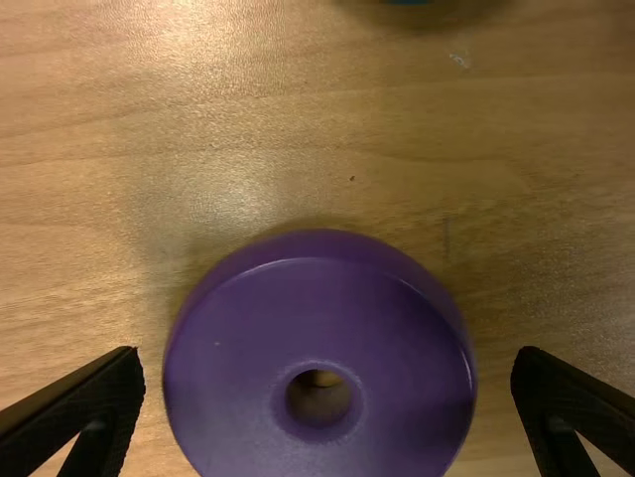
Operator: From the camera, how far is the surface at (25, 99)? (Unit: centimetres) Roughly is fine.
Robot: 9cm.
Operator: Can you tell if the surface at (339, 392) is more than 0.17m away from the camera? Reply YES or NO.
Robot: NO.
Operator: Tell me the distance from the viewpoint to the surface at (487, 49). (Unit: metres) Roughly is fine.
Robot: 0.09m.
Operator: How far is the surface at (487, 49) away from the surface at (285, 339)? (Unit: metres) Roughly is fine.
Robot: 0.08m.
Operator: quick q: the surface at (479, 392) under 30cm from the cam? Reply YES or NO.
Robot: YES.
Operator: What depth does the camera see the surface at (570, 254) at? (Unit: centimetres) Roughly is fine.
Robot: 10cm.
